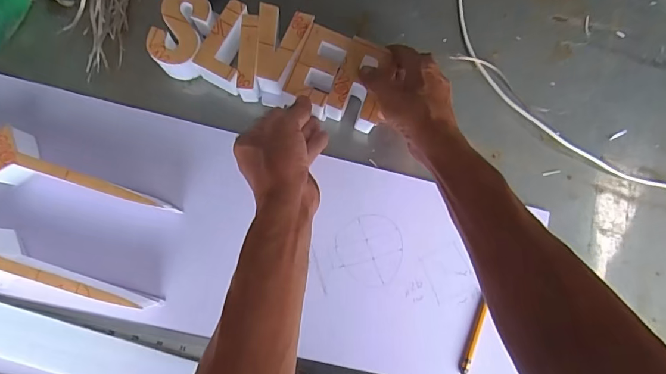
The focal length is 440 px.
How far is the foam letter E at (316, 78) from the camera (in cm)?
48.0
